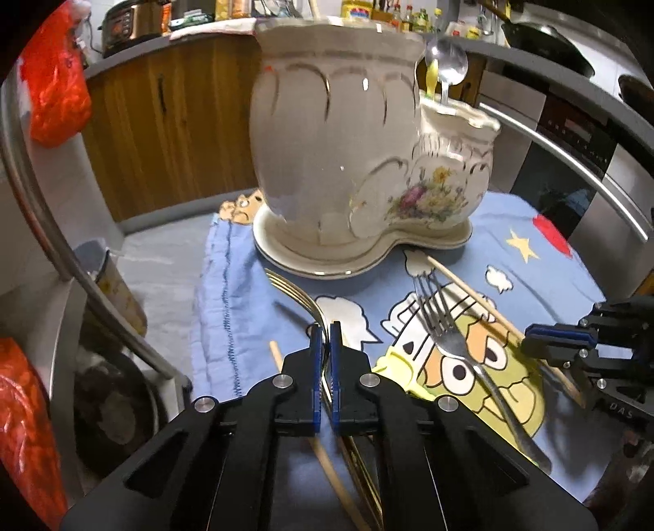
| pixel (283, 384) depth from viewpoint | 3 inches |
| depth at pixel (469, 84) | 18 inches |
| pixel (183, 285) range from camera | 30 inches |
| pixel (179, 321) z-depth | 26 inches |
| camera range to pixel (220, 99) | 26 inches |
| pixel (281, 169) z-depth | 4 inches |
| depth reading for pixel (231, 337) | 5 inches |
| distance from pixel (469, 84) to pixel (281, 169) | 28 inches |
